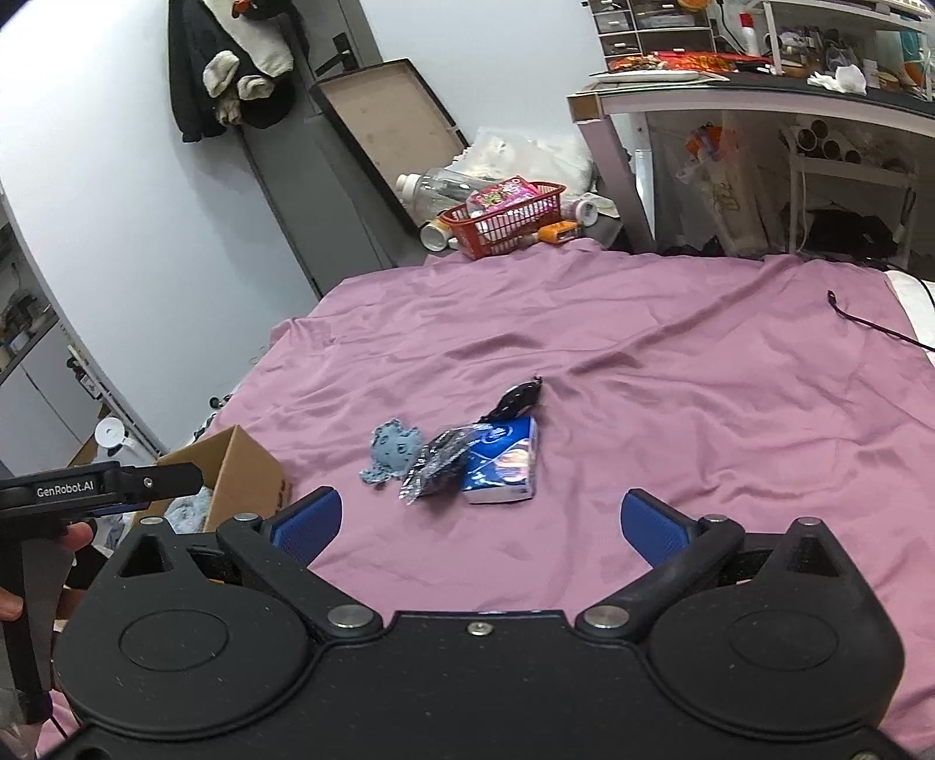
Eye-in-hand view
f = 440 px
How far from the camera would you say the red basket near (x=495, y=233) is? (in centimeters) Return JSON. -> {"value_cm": 69.8}
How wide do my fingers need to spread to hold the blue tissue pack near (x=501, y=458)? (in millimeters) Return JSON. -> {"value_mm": 54}
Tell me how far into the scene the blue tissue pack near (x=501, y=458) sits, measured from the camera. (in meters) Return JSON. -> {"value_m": 0.332}
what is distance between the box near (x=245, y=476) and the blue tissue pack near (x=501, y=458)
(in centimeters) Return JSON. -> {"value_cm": 24.5}
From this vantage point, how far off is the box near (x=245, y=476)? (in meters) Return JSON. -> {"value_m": 0.367}
